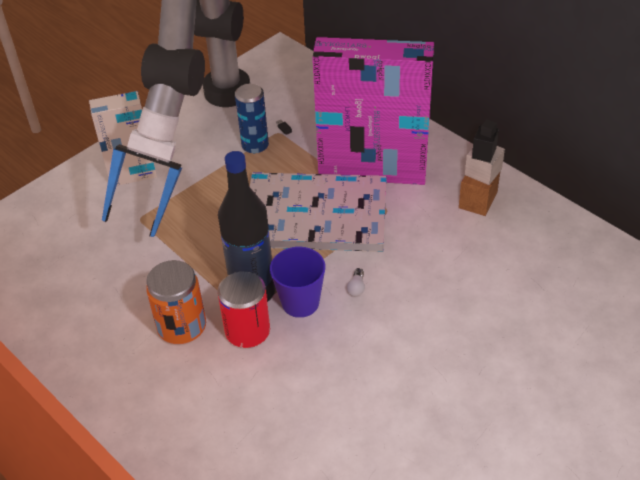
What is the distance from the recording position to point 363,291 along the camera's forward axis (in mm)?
1604

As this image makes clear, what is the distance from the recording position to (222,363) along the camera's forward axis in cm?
153.2

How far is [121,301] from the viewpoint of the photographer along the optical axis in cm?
162.5

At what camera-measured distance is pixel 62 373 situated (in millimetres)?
1530

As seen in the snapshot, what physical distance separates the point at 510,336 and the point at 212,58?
2.638ft

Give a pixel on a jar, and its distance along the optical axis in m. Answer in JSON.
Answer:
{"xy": [176, 302], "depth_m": 1.483}

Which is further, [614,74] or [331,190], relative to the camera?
[331,190]

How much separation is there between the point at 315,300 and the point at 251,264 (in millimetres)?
122

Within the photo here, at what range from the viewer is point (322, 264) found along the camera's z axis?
1.553m

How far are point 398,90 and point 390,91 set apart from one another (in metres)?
0.014

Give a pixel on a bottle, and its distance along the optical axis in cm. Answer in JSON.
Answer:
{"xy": [244, 225], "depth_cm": 146.6}

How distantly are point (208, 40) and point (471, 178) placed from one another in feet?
1.904

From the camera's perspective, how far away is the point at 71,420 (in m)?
1.226

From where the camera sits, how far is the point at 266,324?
1.536 meters

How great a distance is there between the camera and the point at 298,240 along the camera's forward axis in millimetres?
1677

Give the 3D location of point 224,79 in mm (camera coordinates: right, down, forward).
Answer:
(-190, -319, 1928)

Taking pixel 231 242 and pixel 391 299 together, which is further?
pixel 391 299

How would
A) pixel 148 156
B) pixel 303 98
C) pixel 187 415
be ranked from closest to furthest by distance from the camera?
pixel 187 415
pixel 148 156
pixel 303 98

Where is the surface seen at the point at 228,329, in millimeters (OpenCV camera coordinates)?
(-144, 141, 1526)
